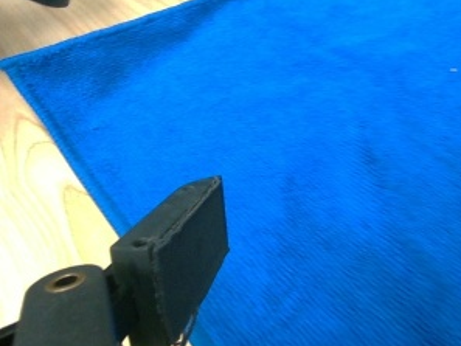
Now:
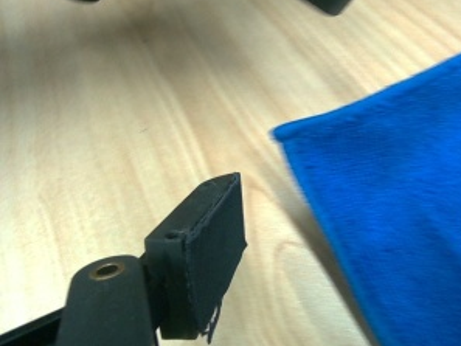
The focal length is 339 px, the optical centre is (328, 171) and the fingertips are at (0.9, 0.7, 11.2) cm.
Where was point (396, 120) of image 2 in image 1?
[101, 52]
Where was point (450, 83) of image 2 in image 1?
[151, 29]
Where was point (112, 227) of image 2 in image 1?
out of view
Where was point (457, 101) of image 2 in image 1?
[165, 42]
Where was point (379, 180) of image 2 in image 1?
[97, 93]
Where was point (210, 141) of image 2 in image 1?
out of view
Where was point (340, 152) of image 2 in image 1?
[57, 76]
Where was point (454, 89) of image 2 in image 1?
[157, 33]
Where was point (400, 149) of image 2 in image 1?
[113, 73]
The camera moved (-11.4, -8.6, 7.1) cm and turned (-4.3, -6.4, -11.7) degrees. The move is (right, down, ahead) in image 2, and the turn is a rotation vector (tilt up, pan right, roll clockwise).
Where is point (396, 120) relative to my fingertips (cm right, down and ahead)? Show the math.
Match in image 1: (101, 52)
Lens distortion: small
With the camera's turn undone = (101, 52) rotated by (4.3, 6.4, 11.7) degrees = (175, -8)
Disparity in x = 175 - 396 = -221 px
Pixels from centre = 175 - 328 = -153 px
Depth = (focal length * move right - pixels from centre * move ahead) / disparity = (339 * (-11.4) - (-153) * 7.1) / (-221) = (-3864.6 - (-1086.3)) / (-221) = -2778.3 / (-221) = 12.6 cm
Right of the camera = (x - centre x) * depth / focal length = (396 - 328) * 12.6 / 339 = 2.5 cm
Down from the camera = (y - centre y) * depth / focal length = (120 - 171) * 12.6 / 339 = -1.9 cm
From the fingertips = (right, down, depth) - fingertips = (2.5, -1.9, 12.6) - (0.9, 0.7, 11.2) = (1.6, -2.6, 1.4) cm
If I closed now, would that point be between the fingertips? no
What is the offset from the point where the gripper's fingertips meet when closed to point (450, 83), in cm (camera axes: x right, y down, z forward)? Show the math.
Match in image 1: (151, 29)
Lens distortion: small
With the camera's turn undone = (151, 29) rotated by (4.3, 6.4, 11.7) degrees = (225, -24)
Disparity in x = 225 - 450 = -225 px
Pixels from centre = 225 - 328 = -103 px
Depth = (focal length * move right - pixels from centre * move ahead) / disparity = (339 * (-11.4) - (-103) * 7.1) / (-225) = (-3864.6 - (-731.3)) / (-225) = -3133.3 / (-225) = 13.9 cm
Right of the camera = (x - centre x) * depth / focal length = (450 - 328) * 13.9 / 339 = 5.0 cm
Down from the camera = (y - centre y) * depth / focal length = (83 - 171) * 13.9 / 339 = -3.6 cm
From the fingertips = (right, down, depth) - fingertips = (5.0, -3.6, 13.9) - (0.9, 0.7, 11.2) = (4.1, -4.3, 2.7) cm
If I closed now, would that point be between the fingertips? no
